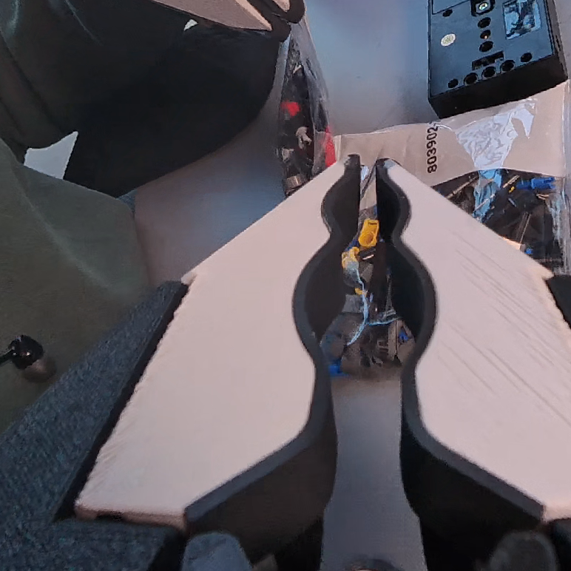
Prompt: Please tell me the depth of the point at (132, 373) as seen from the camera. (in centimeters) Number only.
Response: 8.5

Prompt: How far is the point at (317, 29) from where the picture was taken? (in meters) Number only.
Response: 0.370

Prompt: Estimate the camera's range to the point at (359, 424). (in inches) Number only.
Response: 8.9

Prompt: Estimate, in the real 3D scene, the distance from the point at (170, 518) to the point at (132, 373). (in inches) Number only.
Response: 0.9

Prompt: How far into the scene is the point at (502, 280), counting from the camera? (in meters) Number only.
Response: 0.092

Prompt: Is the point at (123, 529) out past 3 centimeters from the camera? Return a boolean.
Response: True

